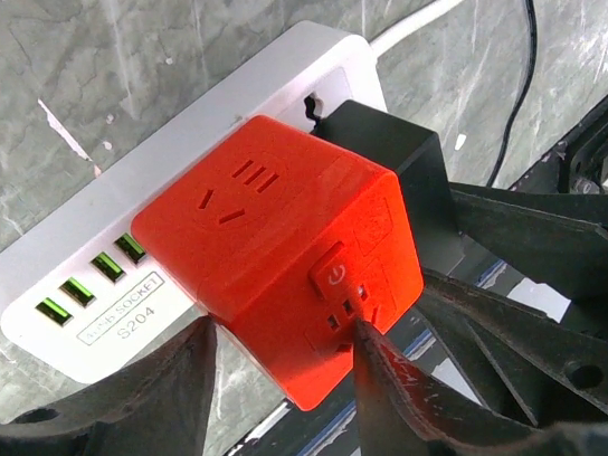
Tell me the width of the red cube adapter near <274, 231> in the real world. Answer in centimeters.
~7.8cm.
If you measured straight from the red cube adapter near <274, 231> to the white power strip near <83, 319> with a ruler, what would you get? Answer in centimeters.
~7.9cm.
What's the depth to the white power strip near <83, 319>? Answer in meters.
~0.160m.
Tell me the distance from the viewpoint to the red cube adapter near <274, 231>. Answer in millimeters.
~125mm.
